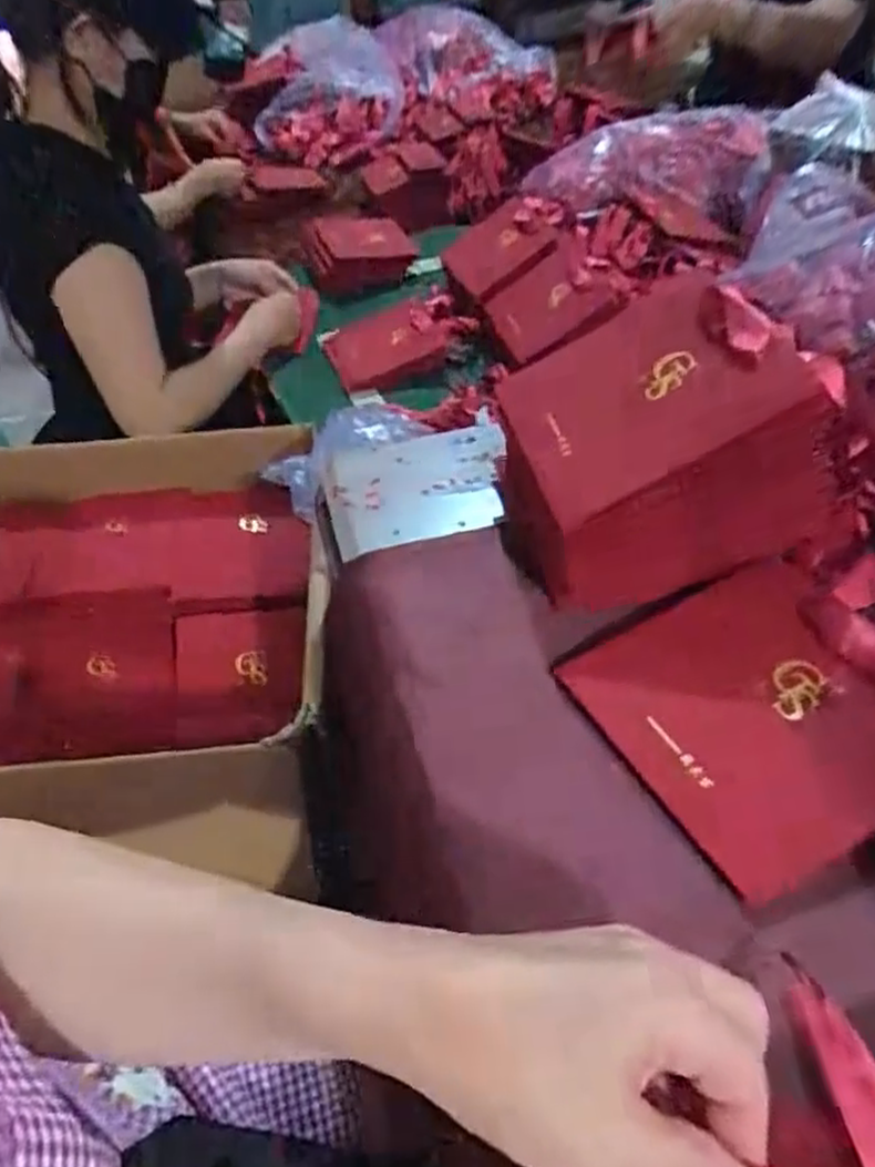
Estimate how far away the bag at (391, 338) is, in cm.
115.2
